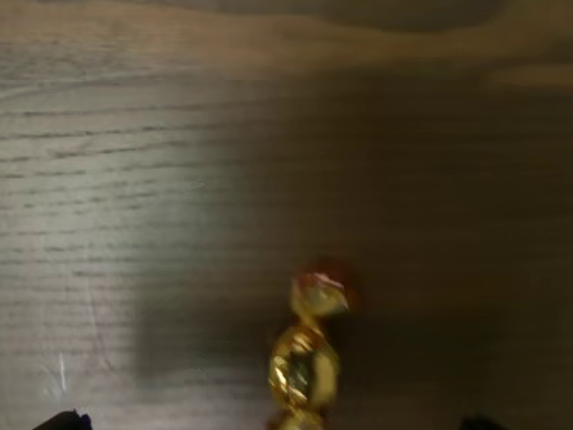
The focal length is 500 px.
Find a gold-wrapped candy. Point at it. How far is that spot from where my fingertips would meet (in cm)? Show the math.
Where the fingertips would meet: at (281, 417), depth ≈ 9.9 cm
Gold-wrapped candy: at (304, 360), depth ≈ 14.2 cm
Ahead = object depth − fingertip depth = 14.2 − 9.9 = 4.3 cm
Right of the fingertips ≈ 0.7 cm
Down from the fingertips ≈ -0.3 cm
Distance = √(ahead² + right² + down²) = √(4.3² + 0.7² + (-0.3)²) = 4.4 cm
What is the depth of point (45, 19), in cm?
13.3
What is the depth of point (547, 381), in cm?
16.2
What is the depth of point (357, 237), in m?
0.15
